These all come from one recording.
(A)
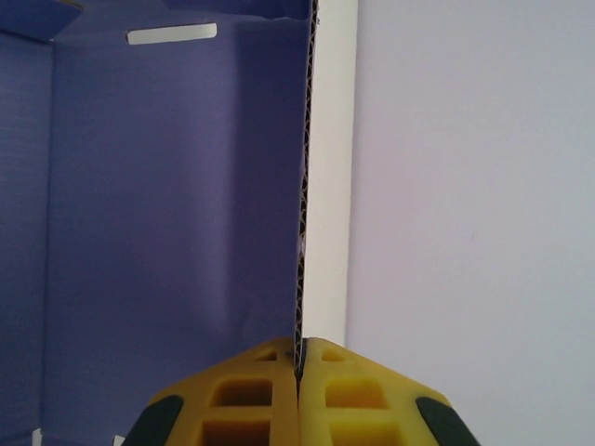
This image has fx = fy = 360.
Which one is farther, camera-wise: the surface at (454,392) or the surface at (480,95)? The surface at (454,392)
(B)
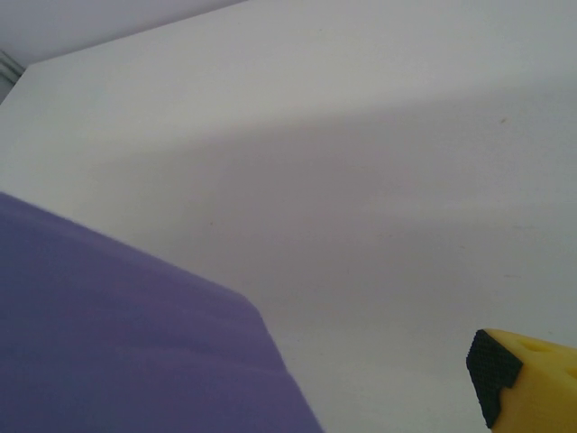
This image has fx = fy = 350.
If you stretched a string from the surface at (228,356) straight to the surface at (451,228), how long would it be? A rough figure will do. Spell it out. One hundred seventy-three millimetres
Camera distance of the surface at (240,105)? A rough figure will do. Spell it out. Three hundred seventy-five millimetres
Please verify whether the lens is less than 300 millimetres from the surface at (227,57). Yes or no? No
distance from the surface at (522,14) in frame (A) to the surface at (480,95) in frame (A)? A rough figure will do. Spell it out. Ninety-six millimetres
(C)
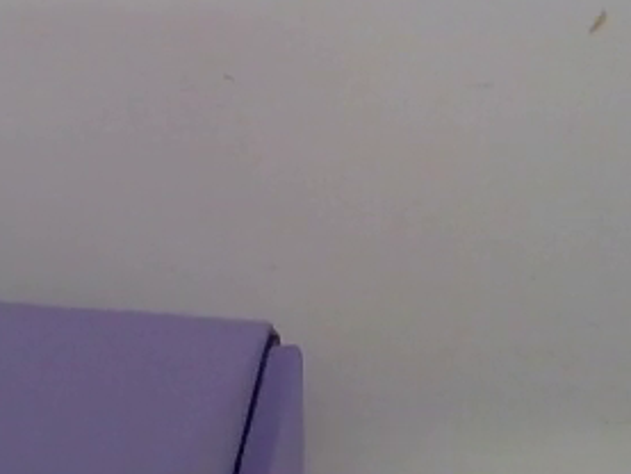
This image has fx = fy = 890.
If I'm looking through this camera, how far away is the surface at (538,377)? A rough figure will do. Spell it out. One hundred ninety millimetres
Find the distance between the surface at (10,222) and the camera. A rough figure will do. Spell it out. Two hundred one millimetres
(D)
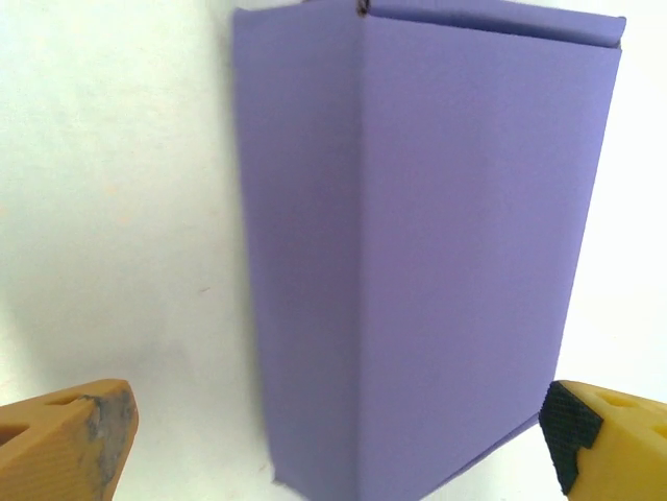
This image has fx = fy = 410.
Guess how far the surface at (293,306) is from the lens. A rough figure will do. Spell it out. One hundred fourteen millimetres
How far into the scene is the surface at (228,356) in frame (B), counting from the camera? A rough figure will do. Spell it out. Two hundred forty millimetres
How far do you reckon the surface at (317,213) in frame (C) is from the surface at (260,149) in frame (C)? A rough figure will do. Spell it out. Twenty millimetres
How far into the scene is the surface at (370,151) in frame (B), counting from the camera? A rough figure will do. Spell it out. Two hundred eighty-five millimetres
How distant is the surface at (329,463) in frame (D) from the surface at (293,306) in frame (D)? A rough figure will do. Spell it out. Fifty-one millimetres
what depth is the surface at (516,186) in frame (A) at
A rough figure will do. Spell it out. Four hundred sixty-one millimetres
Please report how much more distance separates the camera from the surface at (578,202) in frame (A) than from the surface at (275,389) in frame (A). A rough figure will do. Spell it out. Three hundred sixty-four millimetres
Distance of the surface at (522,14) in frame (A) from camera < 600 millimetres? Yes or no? Yes
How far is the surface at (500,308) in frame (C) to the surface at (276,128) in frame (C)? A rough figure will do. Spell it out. Sixty-three millimetres
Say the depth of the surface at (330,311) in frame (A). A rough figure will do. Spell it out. Five hundred twenty-three millimetres
